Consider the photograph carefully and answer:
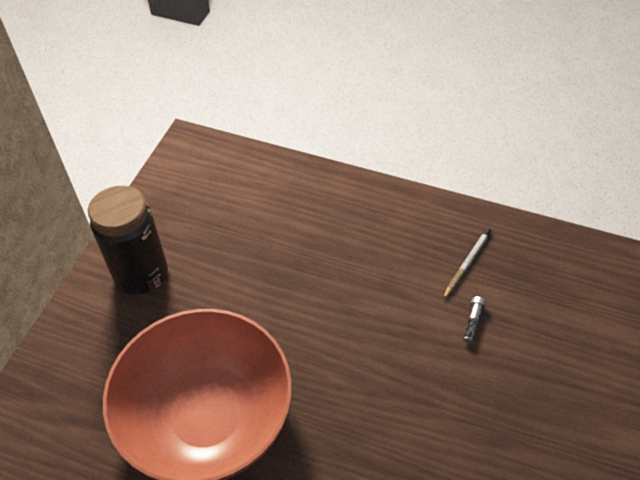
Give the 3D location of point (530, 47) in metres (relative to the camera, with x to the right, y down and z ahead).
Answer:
(0.622, -0.568, 2.070)

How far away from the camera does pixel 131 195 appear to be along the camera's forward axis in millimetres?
702

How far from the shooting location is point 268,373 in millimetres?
693

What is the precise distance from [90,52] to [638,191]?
5.109 feet

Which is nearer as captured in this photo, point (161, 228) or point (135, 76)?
point (161, 228)

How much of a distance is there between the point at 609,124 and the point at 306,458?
1.534m

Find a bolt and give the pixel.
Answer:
[474, 318]

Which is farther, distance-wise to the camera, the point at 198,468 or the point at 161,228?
the point at 161,228

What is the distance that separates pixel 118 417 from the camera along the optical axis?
653mm

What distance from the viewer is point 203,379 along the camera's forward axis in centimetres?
71.1

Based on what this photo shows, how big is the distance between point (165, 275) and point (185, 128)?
241 millimetres

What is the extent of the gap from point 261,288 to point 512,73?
1464 mm

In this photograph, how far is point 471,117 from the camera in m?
1.894

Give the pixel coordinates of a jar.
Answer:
(128,239)

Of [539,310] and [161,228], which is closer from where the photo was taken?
[539,310]

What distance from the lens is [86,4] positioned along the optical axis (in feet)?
7.200

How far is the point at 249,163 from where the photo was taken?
89.4 centimetres

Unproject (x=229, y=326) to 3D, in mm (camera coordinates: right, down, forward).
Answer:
(-91, 87, 705)

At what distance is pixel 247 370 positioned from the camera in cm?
70.8
